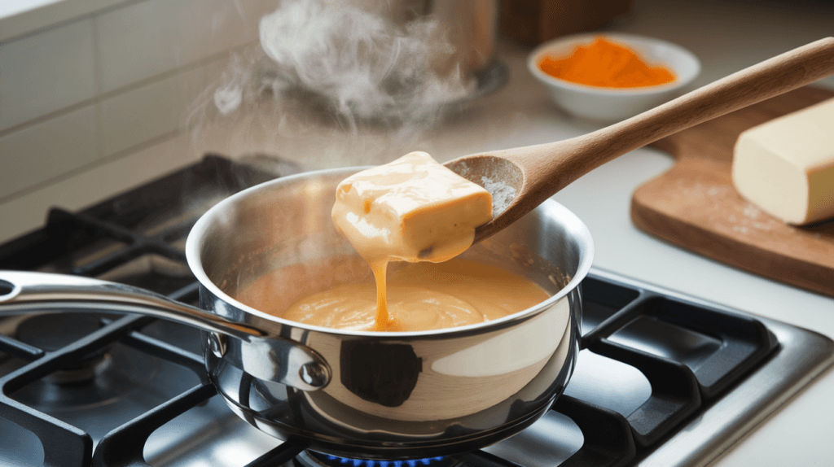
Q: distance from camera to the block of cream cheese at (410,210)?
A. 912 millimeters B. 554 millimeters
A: B
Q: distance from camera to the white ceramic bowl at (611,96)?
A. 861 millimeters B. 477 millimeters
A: A
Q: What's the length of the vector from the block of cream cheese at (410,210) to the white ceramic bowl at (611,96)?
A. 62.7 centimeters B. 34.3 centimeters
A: B
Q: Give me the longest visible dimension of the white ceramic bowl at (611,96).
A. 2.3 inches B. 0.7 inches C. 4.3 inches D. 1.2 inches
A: C
